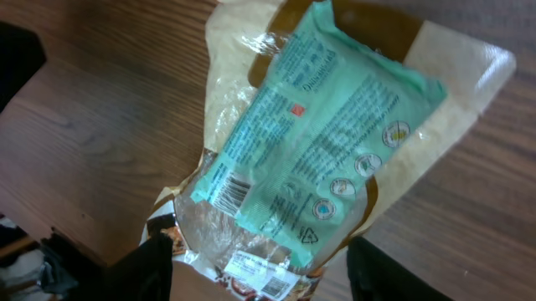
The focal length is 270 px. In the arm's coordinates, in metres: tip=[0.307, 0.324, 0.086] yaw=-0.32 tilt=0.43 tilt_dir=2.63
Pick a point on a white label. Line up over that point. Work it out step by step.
White label: pixel (268, 280)
Where the gripper would land: (309, 182)
Error right in the picture ≈ -0.027 m
Error up in the picture ≈ -0.089 m
Picture right, in the arm's axes = (cos(yaw), sin(yaw)) = (cos(-0.32), sin(-0.32)) = (0.949, -0.315)
Picture up, in the arm's axes = (-sin(yaw), cos(yaw)) = (0.315, 0.949)
Move = error right × picture right + error up × picture up = -0.027 × (0.949, -0.315) + (-0.089) × (0.315, 0.949) = (-0.054, -0.076) m
Goal = tip + move = (0.307, 0.324) + (-0.054, -0.076) = (0.253, 0.248) m
Length of the move = √((-0.054)² + (-0.076)²) = 0.093 m
Lined up already (within 0.02 m)? 0.093 ≥ 0.02, so no
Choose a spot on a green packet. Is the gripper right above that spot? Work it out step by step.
Green packet: pixel (322, 137)
Where the gripper would land: (309, 182)
Error right in the picture ≈ 0.005 m
Error up in the picture ≈ 0.026 m
Picture right, in the arm's axes = (cos(yaw), sin(yaw)) = (cos(-0.32), sin(-0.32)) = (0.949, -0.315)
Picture up, in the arm's axes = (-sin(yaw), cos(yaw)) = (0.315, 0.949)
Move = error right × picture right + error up × picture up = 0.005 × (0.949, -0.315) + 0.026 × (0.315, 0.949) = (0.013, 0.023) m
Goal = tip + move = (0.307, 0.324) + (0.013, 0.023) = (0.320, 0.347) m
Length of the move = √(0.013² + 0.023²) = 0.026 m
Lined up (within 0.02 m)? 0.026 ≥ 0.02, so no
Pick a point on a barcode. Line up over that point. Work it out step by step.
Barcode: pixel (226, 191)
Where the gripper would land: (309, 182)
Error right in the picture ≈ -0.040 m
Error up in the picture ≈ -0.006 m
Picture right, in the arm's axes = (cos(yaw), sin(yaw)) = (cos(-0.32), sin(-0.32)) = (0.949, -0.315)
Picture up, in the arm's axes = (-sin(yaw), cos(yaw)) = (0.315, 0.949)
Move = error right × picture right + error up × picture up = -0.040 × (0.949, -0.315) + (-0.006) × (0.315, 0.949) = (-0.040, 0.007) m
Goal = tip + move = (0.307, 0.324) + (-0.040, 0.007) = (0.267, 0.331) m
Length of the move = √((-0.040)² + 0.007²) = 0.041 m
Lined up already (within 0.02 m)? 0.041 ≥ 0.02, so no
